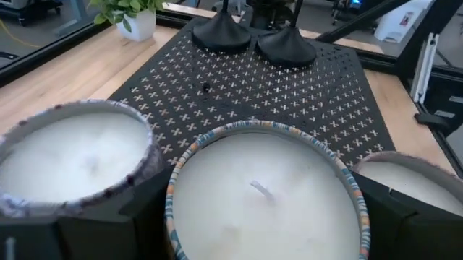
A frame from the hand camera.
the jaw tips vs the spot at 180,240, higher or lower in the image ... higher
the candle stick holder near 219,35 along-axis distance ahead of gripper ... 17.5 centimeters
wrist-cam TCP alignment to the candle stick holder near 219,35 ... 2.6 centimeters left / 6.7 centimeters up
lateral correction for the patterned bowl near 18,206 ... left
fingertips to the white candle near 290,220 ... 3.6 centimeters
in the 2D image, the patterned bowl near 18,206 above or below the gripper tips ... below
